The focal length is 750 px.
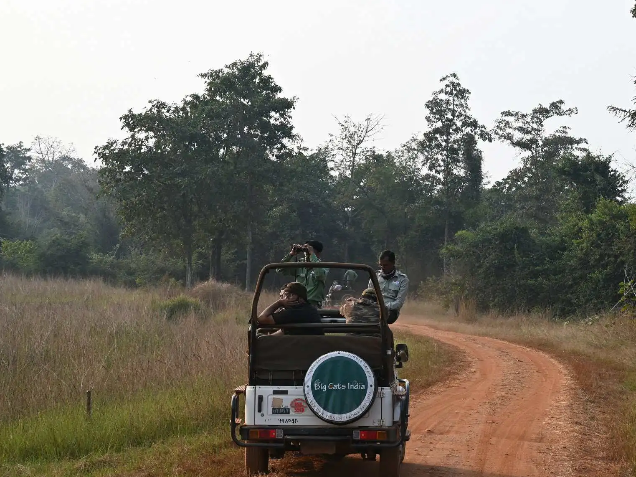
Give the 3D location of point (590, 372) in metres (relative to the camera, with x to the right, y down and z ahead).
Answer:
(4.95, 2.44, 13.51)

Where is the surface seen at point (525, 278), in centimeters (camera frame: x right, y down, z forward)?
(801, 154, 2880)

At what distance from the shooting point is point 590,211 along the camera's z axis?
30.8 m

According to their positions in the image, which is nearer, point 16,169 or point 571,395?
point 571,395

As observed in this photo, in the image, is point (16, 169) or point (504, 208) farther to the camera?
point (16, 169)

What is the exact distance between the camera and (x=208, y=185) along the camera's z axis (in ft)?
107

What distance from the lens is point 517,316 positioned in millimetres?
26625

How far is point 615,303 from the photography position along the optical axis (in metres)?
22.9

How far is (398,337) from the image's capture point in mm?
19408

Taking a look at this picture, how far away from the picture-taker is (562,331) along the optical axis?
20694mm

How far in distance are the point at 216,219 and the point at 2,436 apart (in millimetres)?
25569

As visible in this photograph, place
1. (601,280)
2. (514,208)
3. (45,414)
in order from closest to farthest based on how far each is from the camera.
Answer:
1. (45,414)
2. (601,280)
3. (514,208)

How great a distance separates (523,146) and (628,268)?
76.7 ft

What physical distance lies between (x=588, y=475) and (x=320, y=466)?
95.8 inches

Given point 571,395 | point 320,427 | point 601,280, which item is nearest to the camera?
point 320,427

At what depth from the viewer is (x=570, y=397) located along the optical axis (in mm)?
11050

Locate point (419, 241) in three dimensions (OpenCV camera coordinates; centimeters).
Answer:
(640, 20, 4693)

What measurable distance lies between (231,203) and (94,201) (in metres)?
28.1

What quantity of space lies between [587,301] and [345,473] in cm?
2067

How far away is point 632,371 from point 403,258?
34.5 m

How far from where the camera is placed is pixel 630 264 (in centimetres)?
2333

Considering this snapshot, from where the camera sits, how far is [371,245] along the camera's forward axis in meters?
50.3

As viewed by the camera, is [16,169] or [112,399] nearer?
[112,399]
